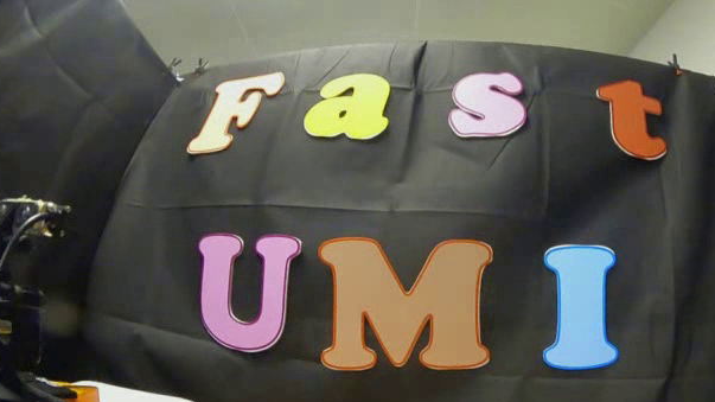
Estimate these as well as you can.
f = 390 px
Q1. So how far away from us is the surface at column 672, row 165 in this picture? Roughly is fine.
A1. From where the picture was taken, the surface at column 672, row 165 is about 79 cm away.

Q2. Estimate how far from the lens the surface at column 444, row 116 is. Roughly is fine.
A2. Looking through the camera, the surface at column 444, row 116 is about 101 cm away.

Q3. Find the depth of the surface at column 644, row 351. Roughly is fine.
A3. The surface at column 644, row 351 appears at a camera distance of 58 cm.

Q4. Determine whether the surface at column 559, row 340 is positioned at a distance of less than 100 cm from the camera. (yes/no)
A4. Yes

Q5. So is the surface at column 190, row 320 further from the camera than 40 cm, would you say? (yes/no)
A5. Yes

